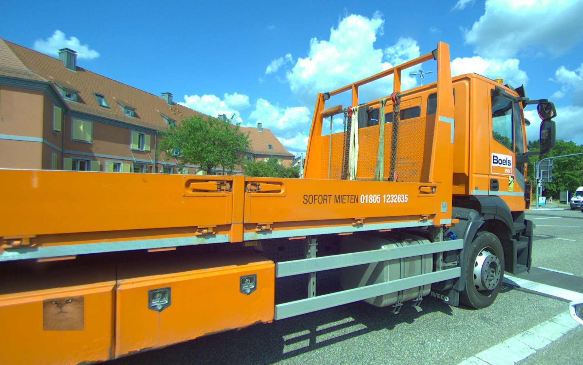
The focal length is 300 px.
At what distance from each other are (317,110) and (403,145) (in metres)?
1.85

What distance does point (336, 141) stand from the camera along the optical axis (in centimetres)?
483

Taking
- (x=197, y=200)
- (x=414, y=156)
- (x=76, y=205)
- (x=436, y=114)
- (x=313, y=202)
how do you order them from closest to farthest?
(x=76, y=205)
(x=197, y=200)
(x=313, y=202)
(x=436, y=114)
(x=414, y=156)

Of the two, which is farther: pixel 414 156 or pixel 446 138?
pixel 414 156

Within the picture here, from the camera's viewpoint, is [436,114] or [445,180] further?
[445,180]

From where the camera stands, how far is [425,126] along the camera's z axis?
11.4ft

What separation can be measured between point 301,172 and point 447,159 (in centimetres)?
229

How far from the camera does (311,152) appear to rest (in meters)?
5.27

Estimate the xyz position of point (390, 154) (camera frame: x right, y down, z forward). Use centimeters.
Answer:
(125, -38, 385)

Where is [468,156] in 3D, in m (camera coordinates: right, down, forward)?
(2.12, -0.33, 3.64)

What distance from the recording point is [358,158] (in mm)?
4430

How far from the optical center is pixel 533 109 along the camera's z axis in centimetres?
417

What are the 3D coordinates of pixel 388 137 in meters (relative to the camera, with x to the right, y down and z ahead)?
(1.24, -0.60, 3.91)

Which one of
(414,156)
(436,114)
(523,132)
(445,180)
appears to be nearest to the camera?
(436,114)

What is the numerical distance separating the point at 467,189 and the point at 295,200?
261cm

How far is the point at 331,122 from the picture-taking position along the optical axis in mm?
4778

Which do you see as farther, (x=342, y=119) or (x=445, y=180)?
(x=342, y=119)

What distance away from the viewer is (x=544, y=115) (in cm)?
404

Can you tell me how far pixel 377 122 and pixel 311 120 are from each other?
111 cm

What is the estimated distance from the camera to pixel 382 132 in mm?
4060

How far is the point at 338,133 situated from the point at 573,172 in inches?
3209

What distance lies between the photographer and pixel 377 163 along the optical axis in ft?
13.2

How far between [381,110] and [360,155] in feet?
3.37
